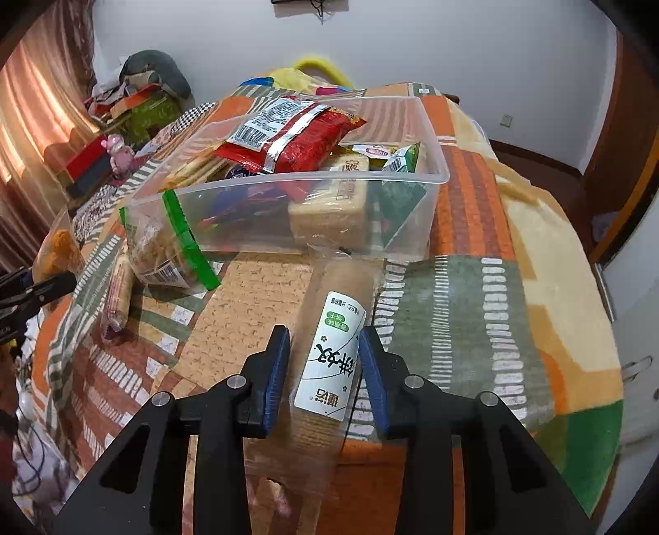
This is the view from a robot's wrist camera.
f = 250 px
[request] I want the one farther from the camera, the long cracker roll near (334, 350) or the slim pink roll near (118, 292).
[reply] slim pink roll
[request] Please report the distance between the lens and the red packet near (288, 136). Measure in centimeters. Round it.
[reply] 17
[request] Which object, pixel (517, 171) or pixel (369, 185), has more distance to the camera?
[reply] pixel (517, 171)
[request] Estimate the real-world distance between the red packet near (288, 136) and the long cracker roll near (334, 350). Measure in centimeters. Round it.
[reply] 16
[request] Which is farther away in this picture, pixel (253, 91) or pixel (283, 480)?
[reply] pixel (253, 91)
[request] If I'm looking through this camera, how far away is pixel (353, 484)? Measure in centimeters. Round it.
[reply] 9
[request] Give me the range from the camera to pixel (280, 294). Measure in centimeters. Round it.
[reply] 17
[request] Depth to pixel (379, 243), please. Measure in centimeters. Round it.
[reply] 16
